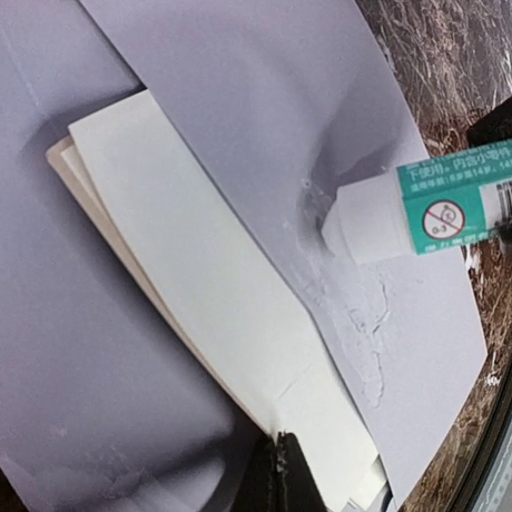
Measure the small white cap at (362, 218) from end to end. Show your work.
Actual span ≈ 2.0 cm
Edges: (354, 183), (373, 261)
Span in the image = √((373 - 354)² + (261 - 183)²) = 80 px
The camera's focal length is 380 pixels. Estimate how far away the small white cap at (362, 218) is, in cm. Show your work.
Distance from the camera = focal length · actual span / span in the image = 380 · 2.0 / 80 = 9.5 cm
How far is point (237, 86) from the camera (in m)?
0.088
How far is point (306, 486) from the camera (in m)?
0.066
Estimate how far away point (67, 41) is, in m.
0.064
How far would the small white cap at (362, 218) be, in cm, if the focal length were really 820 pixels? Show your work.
Distance from the camera = focal length · actual span / span in the image = 820 · 2.0 / 80 = 20.5 cm
